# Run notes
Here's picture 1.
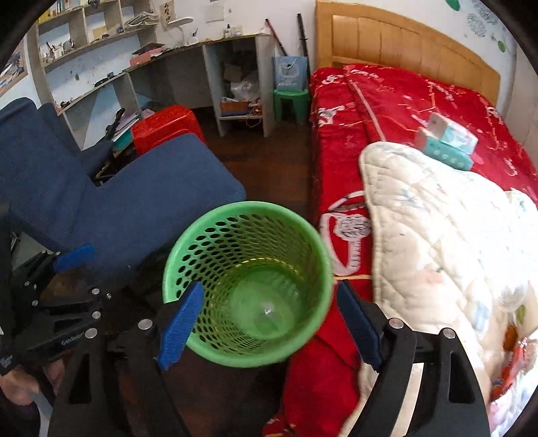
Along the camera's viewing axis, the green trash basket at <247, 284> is 53.3cm out.
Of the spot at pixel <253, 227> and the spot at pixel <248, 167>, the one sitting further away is the spot at pixel <248, 167>.
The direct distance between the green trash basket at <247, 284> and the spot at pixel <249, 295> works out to 3.0cm.
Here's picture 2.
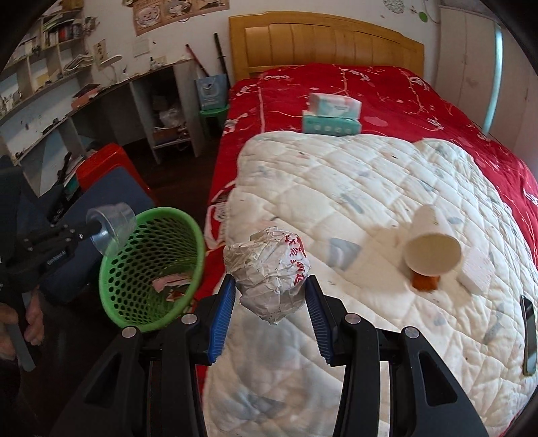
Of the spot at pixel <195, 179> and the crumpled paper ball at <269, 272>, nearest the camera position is the crumpled paper ball at <269, 272>.
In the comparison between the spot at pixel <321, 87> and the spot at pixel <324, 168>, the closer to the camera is the spot at pixel <324, 168>.
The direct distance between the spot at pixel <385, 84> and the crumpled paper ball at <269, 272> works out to 161.1cm.
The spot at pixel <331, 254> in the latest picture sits 22.9cm from the camera.
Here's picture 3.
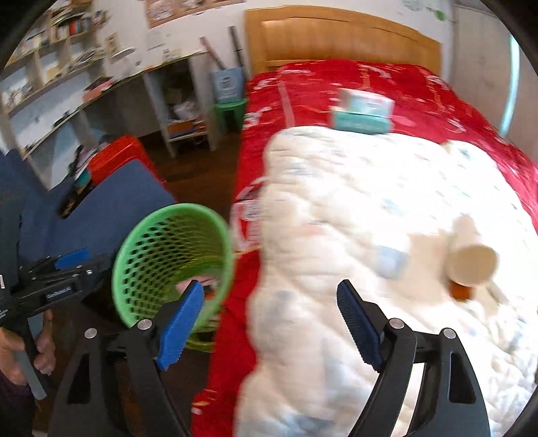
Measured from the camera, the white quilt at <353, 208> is 24.7cm away.
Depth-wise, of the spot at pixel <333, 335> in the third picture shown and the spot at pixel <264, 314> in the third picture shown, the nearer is the spot at pixel <333, 335> in the third picture shown.
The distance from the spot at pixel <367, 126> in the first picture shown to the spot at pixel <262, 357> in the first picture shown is 58.3cm.
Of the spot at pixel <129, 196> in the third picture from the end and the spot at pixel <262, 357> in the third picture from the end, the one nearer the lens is the spot at pixel <262, 357> in the third picture from the end.
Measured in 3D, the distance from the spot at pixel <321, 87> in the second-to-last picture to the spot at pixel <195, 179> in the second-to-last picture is 96.1cm.
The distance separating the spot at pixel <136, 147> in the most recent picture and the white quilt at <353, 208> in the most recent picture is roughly 91.7cm.
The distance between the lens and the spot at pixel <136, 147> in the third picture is 73.6cm.
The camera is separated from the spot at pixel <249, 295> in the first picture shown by 51.9cm.
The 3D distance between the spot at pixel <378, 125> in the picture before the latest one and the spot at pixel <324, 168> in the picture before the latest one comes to 40.1cm.
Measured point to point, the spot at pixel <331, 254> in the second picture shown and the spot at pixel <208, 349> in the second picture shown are 19.1cm apart.
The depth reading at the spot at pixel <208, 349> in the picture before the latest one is 6.2cm.
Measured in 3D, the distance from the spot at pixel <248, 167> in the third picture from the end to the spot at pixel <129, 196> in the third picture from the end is 83.5cm.
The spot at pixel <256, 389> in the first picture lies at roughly 52.1cm from the camera.
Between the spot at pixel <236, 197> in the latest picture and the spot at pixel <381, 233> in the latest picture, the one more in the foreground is the spot at pixel <381, 233> in the latest picture.
